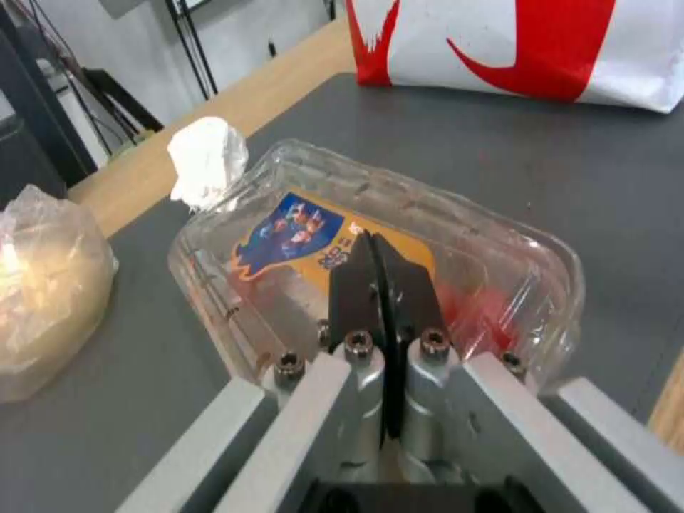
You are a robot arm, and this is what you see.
Would the point at x=240, y=30 be more than 90 in from the camera in this shot?
Answer:
Yes
From where the camera is, is the point at x=450, y=224 the more distant one compared to the point at x=628, y=229?
Answer:
Yes
Range to the point at x=79, y=387 in inches?
Answer:
Around 8.2 in
Could you tell me how far apart the point at x=79, y=387 and the point at x=450, y=224 really are in inches?
Answer:
Around 9.4 in
So is the point at x=385, y=135 further from the camera than 30 in, would you say?
Answer:
No
Which is closer: the point at x=48, y=477, the point at x=608, y=132?
Answer:
The point at x=48, y=477
Distance of the point at x=385, y=135 relative to the point at x=608, y=132 in inches?
Answer:
Around 6.2 in
The point at x=628, y=229 from the point at x=48, y=477, distance in inches?
Answer:
Around 11.9 in
